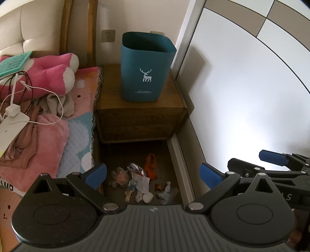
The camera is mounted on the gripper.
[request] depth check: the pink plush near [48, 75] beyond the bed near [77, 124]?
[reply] no
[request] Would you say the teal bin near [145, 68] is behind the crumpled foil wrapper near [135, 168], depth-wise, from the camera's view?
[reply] no
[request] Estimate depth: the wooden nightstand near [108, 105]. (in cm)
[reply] 64.5 cm
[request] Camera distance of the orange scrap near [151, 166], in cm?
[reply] 94.3 cm
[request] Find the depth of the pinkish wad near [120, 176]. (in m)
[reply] 0.823 m
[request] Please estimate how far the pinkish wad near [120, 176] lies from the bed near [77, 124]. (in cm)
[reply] 43.7 cm
